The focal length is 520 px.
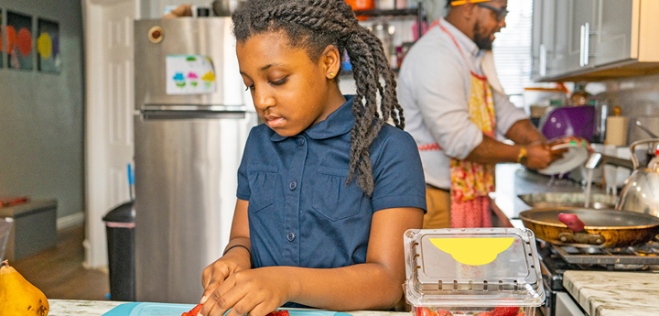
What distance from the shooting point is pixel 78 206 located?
5.02 m

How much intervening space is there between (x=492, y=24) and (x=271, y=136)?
108 centimetres

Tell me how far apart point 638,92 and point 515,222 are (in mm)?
1163

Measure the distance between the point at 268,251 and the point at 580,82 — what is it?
2660 mm

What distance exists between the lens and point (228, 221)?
96.2 inches

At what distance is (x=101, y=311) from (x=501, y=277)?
0.56 m

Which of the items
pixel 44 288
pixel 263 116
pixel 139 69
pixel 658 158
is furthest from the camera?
pixel 44 288

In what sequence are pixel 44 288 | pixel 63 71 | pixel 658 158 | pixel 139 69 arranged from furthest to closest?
pixel 63 71, pixel 44 288, pixel 139 69, pixel 658 158

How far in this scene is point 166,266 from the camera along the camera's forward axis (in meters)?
2.44

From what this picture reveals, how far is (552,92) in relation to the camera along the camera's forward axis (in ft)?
13.1

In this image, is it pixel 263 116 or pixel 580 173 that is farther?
pixel 580 173

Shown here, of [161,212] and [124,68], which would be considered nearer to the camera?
[161,212]

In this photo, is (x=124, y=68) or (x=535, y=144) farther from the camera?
(x=124, y=68)

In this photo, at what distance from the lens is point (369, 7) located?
3373mm

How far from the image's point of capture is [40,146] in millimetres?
4508

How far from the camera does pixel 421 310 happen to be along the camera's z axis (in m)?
0.63

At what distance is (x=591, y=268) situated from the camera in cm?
108

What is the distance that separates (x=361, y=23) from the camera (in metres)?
3.62

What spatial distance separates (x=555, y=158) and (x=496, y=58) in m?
2.50

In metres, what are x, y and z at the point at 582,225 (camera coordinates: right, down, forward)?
(0.53, 0.14, 1.09)

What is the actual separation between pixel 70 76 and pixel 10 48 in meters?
0.78

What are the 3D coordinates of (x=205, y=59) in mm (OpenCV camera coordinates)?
(-564, -449, 2377)

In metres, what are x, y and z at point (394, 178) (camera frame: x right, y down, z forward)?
(0.11, 0.03, 0.90)
